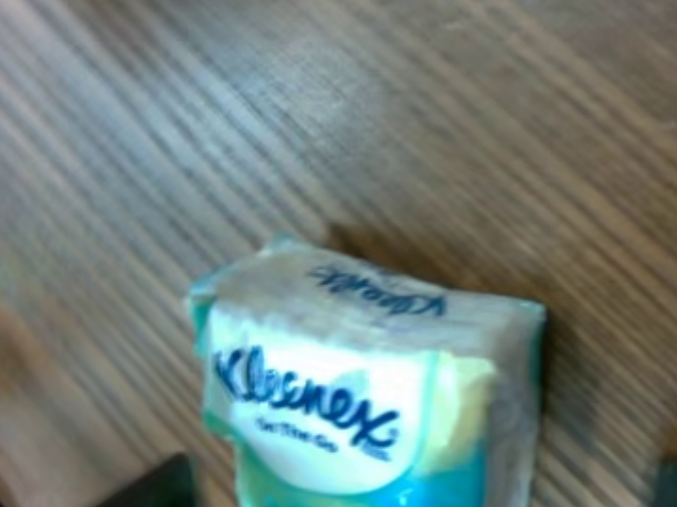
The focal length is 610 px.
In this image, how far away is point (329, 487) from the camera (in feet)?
0.280

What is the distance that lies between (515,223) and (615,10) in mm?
33

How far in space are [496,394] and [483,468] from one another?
10 millimetres

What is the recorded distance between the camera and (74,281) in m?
0.171

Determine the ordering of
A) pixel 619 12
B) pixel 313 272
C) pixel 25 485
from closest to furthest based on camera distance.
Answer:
pixel 619 12, pixel 313 272, pixel 25 485

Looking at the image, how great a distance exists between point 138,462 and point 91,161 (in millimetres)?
91

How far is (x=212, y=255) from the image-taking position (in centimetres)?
13.5

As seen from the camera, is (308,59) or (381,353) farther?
(308,59)

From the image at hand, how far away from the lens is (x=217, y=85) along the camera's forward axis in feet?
0.386

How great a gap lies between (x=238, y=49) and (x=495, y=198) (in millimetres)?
53

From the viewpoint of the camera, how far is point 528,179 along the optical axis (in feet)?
0.289

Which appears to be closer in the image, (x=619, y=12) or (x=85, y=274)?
(x=619, y=12)

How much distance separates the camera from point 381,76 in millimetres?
97

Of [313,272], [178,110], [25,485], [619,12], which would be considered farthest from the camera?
[25,485]

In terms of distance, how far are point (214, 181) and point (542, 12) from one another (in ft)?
0.239

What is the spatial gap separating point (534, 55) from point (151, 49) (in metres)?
0.077

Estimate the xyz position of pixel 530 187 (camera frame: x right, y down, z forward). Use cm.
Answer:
(2.9, -1.0, 8.8)

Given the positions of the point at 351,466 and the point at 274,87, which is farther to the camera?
the point at 274,87

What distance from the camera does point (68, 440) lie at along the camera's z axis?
20.8 cm

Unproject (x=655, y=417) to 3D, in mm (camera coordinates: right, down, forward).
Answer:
(49, 25, 88)

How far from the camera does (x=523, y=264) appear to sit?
0.093 meters

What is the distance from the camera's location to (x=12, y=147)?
0.165 m

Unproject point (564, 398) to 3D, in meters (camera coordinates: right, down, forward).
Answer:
(0.037, 0.024, 0.097)
